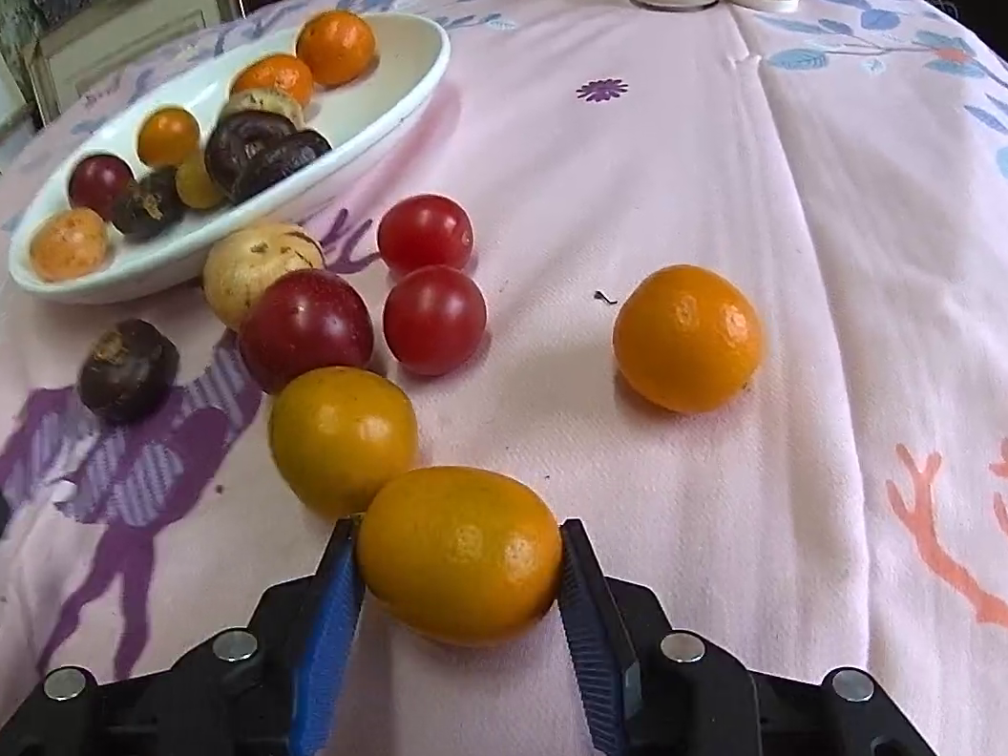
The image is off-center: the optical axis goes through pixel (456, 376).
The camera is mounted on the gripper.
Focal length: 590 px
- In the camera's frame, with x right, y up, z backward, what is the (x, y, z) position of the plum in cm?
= (-4.1, 1.5, -15.0)
